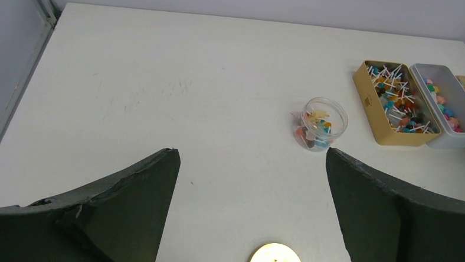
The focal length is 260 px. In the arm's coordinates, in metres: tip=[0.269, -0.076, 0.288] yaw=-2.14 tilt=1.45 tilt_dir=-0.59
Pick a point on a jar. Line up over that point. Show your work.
Jar: pixel (322, 127)
Going straight down, the gripper lands at: (217, 234)
Error right in the picture ≈ 0.168 m
Error up in the picture ≈ 0.177 m
Picture right, in the arm's axes = (cos(yaw), sin(yaw)) = (cos(-2.14), sin(-2.14)) = (-0.539, -0.842)
Picture up, in the arm's axes = (-sin(yaw), cos(yaw)) = (0.842, -0.539)
Move = error right × picture right + error up × picture up = 0.168 × (-0.539, -0.842) + 0.177 × (0.842, -0.539) = (0.058, -0.237) m
Goal = tip + move = (0.269, -0.076) + (0.058, -0.237) = (0.327, -0.313) m
Length of the move = √(0.058² + (-0.237)²) = 0.244 m
Lined up before moving (within 0.02 m)? 0.244 ≥ 0.02, so no
